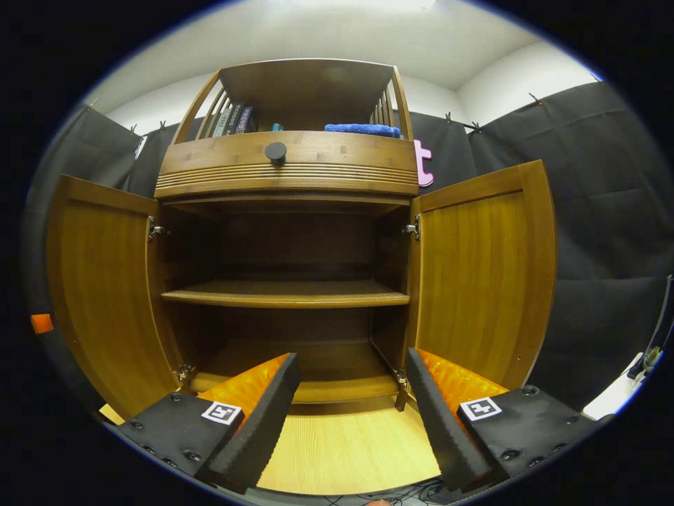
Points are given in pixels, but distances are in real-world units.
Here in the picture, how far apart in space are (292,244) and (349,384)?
56.0 cm

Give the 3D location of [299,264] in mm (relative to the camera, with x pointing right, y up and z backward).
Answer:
(-136, -47, -796)

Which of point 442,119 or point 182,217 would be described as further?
point 442,119

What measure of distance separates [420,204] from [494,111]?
204.1 centimetres

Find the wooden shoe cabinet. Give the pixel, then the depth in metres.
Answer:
(288, 165), 0.396 metres

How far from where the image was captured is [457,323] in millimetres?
313

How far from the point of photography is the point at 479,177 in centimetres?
25.8

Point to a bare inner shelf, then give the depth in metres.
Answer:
[284, 294], 0.490 metres

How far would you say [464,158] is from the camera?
3.484 ft

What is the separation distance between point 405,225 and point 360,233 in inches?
12.68

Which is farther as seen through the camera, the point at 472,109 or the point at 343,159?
the point at 472,109

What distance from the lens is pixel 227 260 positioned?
0.786 metres

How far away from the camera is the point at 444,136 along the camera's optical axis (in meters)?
1.063

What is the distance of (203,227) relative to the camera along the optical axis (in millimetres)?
635

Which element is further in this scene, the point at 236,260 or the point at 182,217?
the point at 236,260

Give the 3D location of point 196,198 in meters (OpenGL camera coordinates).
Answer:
(-0.289, 0.127, -0.383)

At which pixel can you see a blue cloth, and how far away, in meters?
[361,129], 0.455 meters

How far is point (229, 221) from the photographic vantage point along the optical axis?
776mm

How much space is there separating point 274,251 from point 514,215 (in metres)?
0.736

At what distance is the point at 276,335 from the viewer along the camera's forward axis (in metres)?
0.815
